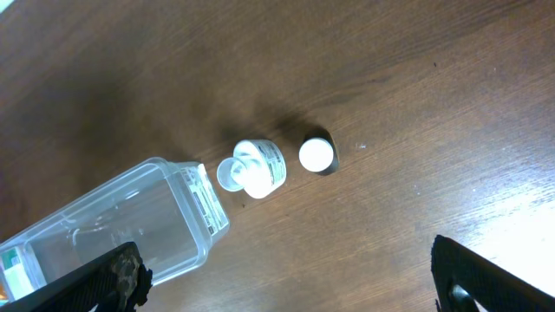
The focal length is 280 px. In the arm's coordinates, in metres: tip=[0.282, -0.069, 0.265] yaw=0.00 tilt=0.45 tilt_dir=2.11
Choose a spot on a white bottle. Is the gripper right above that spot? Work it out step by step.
White bottle: at (253, 172)
Going straight down, the gripper lands at: (327, 173)
Gap right in the image ~ -0.064 m
Gap up in the image ~ 0.010 m
Image right, in the arm's axes = (cos(yaw), sin(yaw)) = (cos(0.00), sin(0.00)) = (1.000, 0.000)
Image up, in the arm's axes = (-sin(yaw), cos(yaw)) = (0.000, 1.000)
Move = gap right * image right + gap up * image up = -0.064 * (1.000, 0.000) + 0.010 * (0.000, 1.000) = (-0.064, 0.010) m
New position = tip + move = (0.282, -0.069) + (-0.064, 0.010) = (0.218, -0.059) m
Distance to move = sqrt((-0.064)**2 + 0.010**2) = 0.065 m
Lined up (within 0.02 m)? 0.065 >= 0.02, so no
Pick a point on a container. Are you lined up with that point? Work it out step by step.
Container: at (153, 208)
Going straight down, the gripper lands at: (327, 173)
Gap right in the image ~ -0.262 m
Gap up in the image ~ -0.063 m
Image right, in the arm's axes = (cos(yaw), sin(yaw)) = (cos(0.00), sin(0.00)) = (1.000, 0.000)
Image up, in the arm's axes = (-sin(yaw), cos(yaw)) = (0.000, 1.000)
Move = gap right * image right + gap up * image up = -0.262 * (1.000, 0.000) + (-0.063) * (0.000, 1.000) = (-0.262, -0.063) m
New position = tip + move = (0.282, -0.069) + (-0.262, -0.063) = (0.020, -0.132) m
Distance to move = sqrt((-0.262)**2 + (-0.063)**2) = 0.269 m
Lined up (within 0.02 m)? 0.269 >= 0.02, so no
